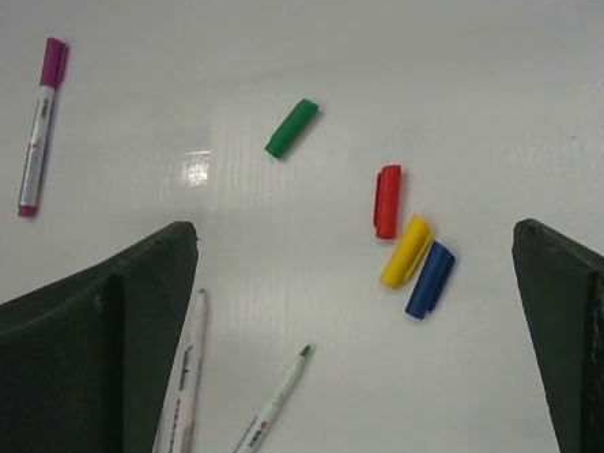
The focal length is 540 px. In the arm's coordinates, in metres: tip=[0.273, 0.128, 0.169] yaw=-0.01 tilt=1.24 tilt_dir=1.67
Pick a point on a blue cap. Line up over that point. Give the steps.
Blue cap: pixel (440, 260)
Where the gripper would land: (440, 292)
Gap right in the image ≈ 0.001 m
Gap up in the image ≈ 0.016 m
Image right, in the arm's axes = (cos(yaw), sin(yaw)) = (cos(-0.01), sin(-0.01)) = (1.000, -0.010)
Image up, in the arm's axes = (-sin(yaw), cos(yaw)) = (0.010, 1.000)
Move = gap right * image right + gap up * image up = 0.001 * (1.000, -0.010) + 0.016 * (0.010, 1.000) = (0.001, 0.016) m
Goal = tip + move = (0.273, 0.128) + (0.001, 0.016) = (0.274, 0.144) m
Length of the move = sqrt(0.001^2 + 0.016^2) = 0.016 m
Already lined up (within 0.02 m)? 0.016 < 0.02, so yes
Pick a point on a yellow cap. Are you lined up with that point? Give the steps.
Yellow cap: pixel (416, 240)
Where the gripper would land: (440, 292)
Gap right in the image ≈ -0.011 m
Gap up in the image ≈ 0.028 m
Image right, in the arm's axes = (cos(yaw), sin(yaw)) = (cos(-0.01), sin(-0.01)) = (1.000, -0.010)
Image up, in the arm's axes = (-sin(yaw), cos(yaw)) = (0.010, 1.000)
Move = gap right * image right + gap up * image up = -0.011 * (1.000, -0.010) + 0.028 * (0.010, 1.000) = (-0.011, 0.028) m
Goal = tip + move = (0.273, 0.128) + (-0.011, 0.028) = (0.262, 0.156) m
Length of the move = sqrt((-0.011)^2 + 0.028^2) = 0.030 m
Lined up (within 0.02 m)? 0.030 >= 0.02, so no
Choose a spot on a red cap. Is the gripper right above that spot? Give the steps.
Red cap: pixel (385, 212)
Where the gripper would land: (440, 292)
Gap right in the image ≈ -0.028 m
Gap up in the image ≈ 0.045 m
Image right, in the arm's axes = (cos(yaw), sin(yaw)) = (cos(-0.01), sin(-0.01)) = (1.000, -0.010)
Image up, in the arm's axes = (-sin(yaw), cos(yaw)) = (0.010, 1.000)
Move = gap right * image right + gap up * image up = -0.028 * (1.000, -0.010) + 0.045 * (0.010, 1.000) = (-0.028, 0.045) m
Goal = tip + move = (0.273, 0.128) + (-0.028, 0.045) = (0.245, 0.173) m
Length of the move = sqrt((-0.028)^2 + 0.045^2) = 0.053 m
Lined up (within 0.02 m)? 0.053 >= 0.02, so no
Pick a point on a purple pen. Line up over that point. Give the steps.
Purple pen: pixel (56, 49)
Where the gripper would land: (440, 292)
Gap right in the image ≈ -0.285 m
Gap up in the image ≈ 0.191 m
Image right, in the arm's axes = (cos(yaw), sin(yaw)) = (cos(-0.01), sin(-0.01)) = (1.000, -0.010)
Image up, in the arm's axes = (-sin(yaw), cos(yaw)) = (0.010, 1.000)
Move = gap right * image right + gap up * image up = -0.285 * (1.000, -0.010) + 0.191 * (0.010, 1.000) = (-0.283, 0.194) m
Goal = tip + move = (0.273, 0.128) + (-0.283, 0.194) = (-0.010, 0.322) m
Length of the move = sqrt((-0.283)^2 + 0.194^2) = 0.343 m
Already lined up (within 0.02 m)? 0.343 >= 0.02, so no
